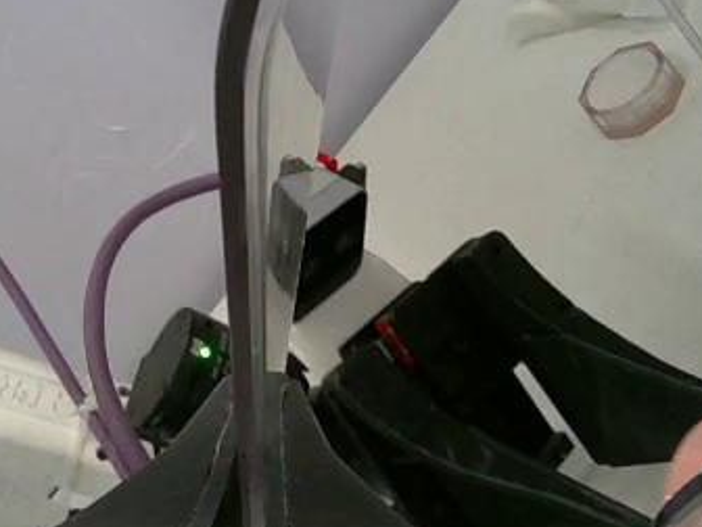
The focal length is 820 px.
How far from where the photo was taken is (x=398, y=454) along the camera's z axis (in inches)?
10.03

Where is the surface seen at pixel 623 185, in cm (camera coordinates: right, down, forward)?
(19.0, -5.4, 58.8)

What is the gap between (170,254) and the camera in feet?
3.000

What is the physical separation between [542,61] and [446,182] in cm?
13.4

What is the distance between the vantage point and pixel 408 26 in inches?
36.61

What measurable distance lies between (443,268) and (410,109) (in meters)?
0.570

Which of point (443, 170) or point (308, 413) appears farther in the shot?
point (443, 170)

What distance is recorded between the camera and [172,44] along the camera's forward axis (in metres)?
0.831

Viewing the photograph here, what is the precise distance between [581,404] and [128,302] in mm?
703

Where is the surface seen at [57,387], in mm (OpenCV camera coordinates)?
(-146, 62, 397)

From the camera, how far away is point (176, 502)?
0.278 ft

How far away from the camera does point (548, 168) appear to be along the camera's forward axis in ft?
2.139

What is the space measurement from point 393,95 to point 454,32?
0.293ft

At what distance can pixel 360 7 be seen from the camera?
0.900 m

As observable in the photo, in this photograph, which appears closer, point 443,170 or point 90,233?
point 443,170

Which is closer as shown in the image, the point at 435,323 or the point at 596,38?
the point at 435,323

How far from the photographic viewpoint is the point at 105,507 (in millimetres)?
81
